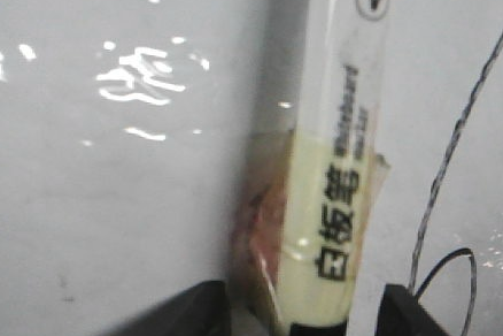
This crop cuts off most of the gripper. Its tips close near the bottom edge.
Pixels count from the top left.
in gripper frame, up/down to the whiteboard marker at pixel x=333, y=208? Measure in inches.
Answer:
up 1.1 inches
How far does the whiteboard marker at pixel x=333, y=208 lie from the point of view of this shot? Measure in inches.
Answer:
~4.0 inches
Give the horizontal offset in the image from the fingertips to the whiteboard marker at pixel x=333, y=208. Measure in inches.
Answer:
right 0.2 inches
